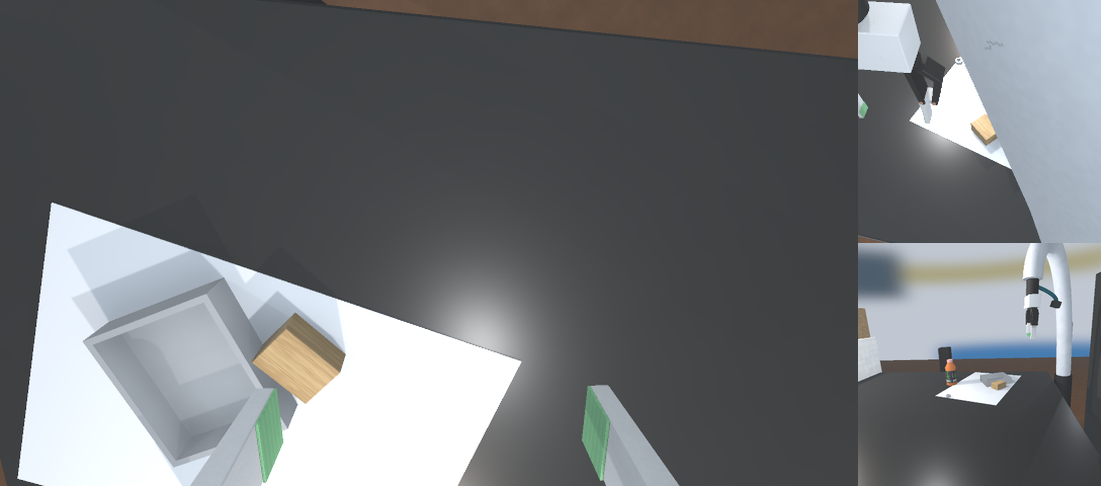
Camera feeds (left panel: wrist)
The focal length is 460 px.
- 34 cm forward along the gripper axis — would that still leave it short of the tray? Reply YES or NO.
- NO
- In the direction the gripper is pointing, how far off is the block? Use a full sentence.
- Ignoring sideways offset, the block is ahead of the fingertips along the approach axis by 22.5 cm.
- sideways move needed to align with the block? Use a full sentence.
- Laterally, the block lies away from the gripper tips by 10.7 cm to the left.
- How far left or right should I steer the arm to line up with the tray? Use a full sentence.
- Relative to the jaws, the side-to-side position of the tray is 21.8 cm to the left.
